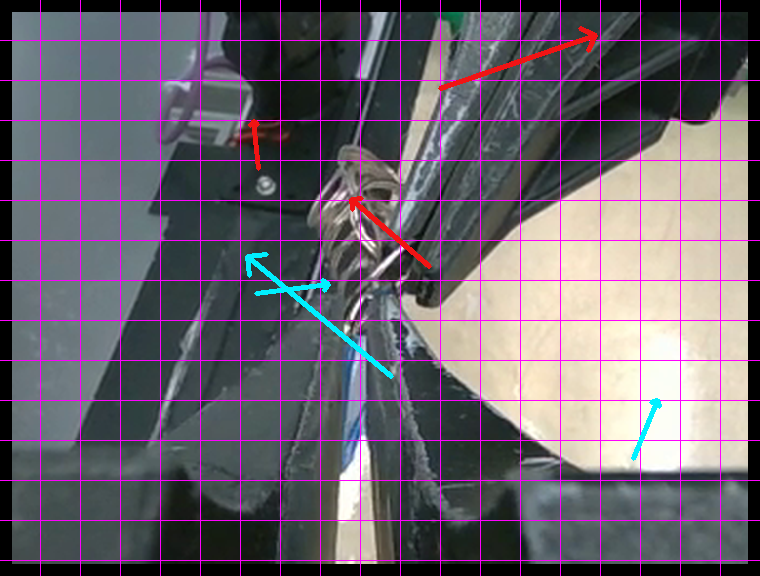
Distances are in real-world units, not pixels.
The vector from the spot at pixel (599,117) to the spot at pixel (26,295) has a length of 496 mm.
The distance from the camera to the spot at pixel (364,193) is 158 mm.
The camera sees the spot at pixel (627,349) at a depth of 525 mm.
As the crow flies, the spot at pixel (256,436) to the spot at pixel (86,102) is 636 mm.
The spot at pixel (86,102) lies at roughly 662 mm from the camera.
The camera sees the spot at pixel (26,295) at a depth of 577 mm.
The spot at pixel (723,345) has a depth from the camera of 520 mm.
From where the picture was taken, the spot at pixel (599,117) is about 174 mm away.
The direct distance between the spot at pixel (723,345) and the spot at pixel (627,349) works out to 56 mm.
